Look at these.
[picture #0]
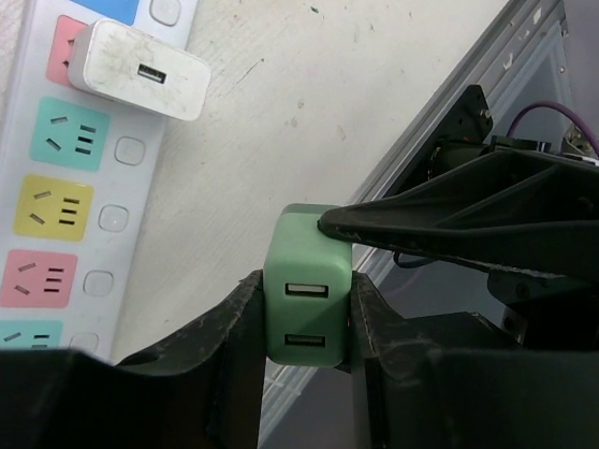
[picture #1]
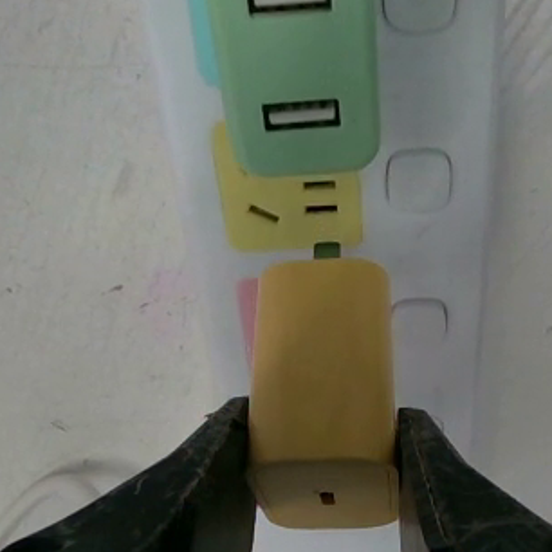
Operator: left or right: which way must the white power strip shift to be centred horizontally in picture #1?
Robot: left
